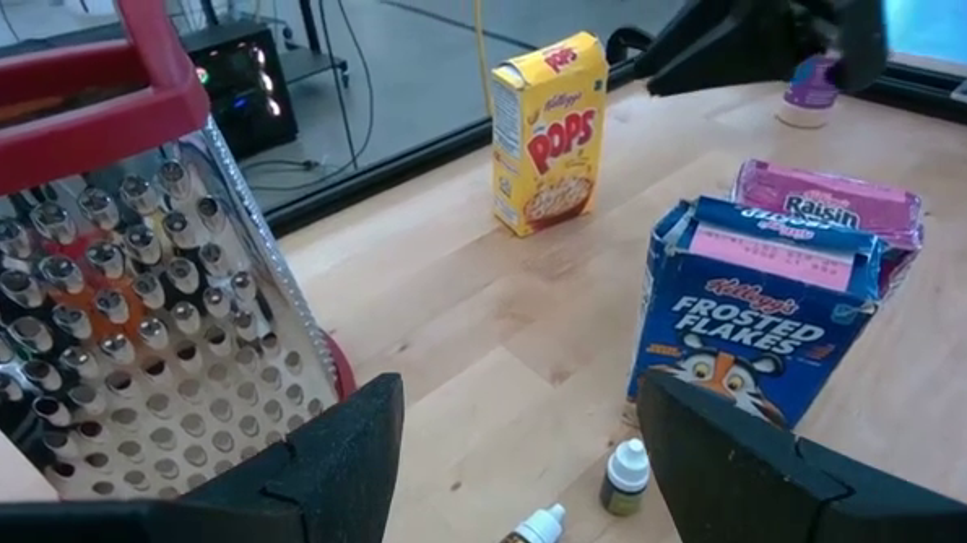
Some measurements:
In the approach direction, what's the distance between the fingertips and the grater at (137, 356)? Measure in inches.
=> 3.3
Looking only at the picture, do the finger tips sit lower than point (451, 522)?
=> no
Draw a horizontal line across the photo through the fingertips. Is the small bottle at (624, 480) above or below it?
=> below
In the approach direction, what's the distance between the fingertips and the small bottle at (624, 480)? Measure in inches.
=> 3.6
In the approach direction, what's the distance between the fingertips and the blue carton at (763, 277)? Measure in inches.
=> 3.3
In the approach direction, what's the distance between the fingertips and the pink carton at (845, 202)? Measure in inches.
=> 4.9
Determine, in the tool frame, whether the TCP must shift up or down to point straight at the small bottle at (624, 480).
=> down
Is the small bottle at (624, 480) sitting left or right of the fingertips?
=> right
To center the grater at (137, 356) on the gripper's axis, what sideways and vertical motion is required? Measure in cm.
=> 13.8 left and 3.4 down
